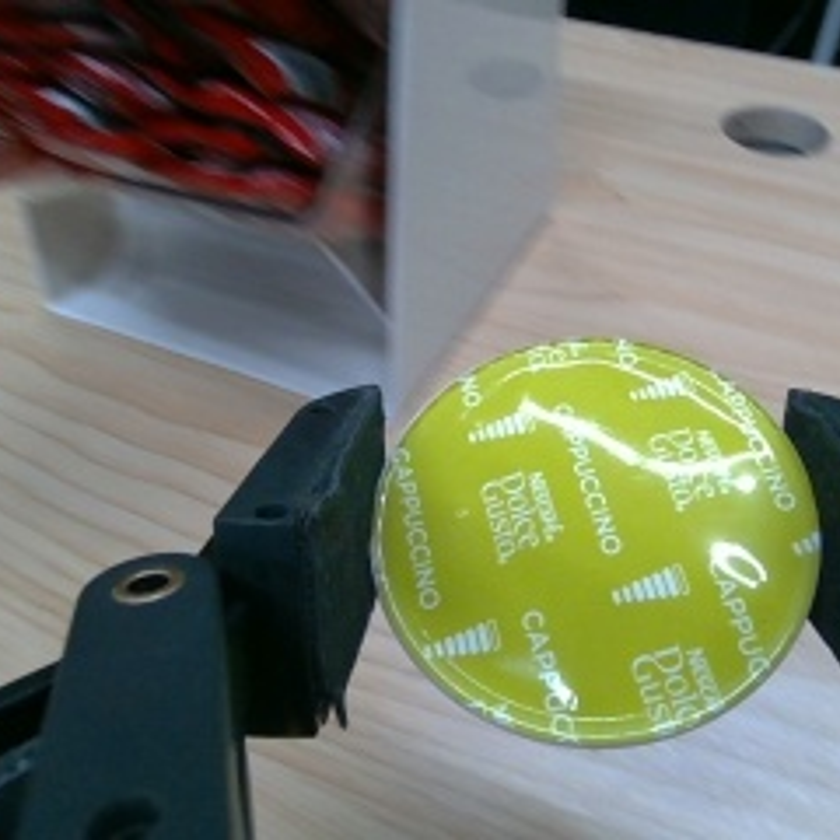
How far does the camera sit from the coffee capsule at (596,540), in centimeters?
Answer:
The coffee capsule at (596,540) sits about 8.2 centimeters away.
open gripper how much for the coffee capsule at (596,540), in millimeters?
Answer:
The coffee capsule at (596,540): about 49 millimeters.
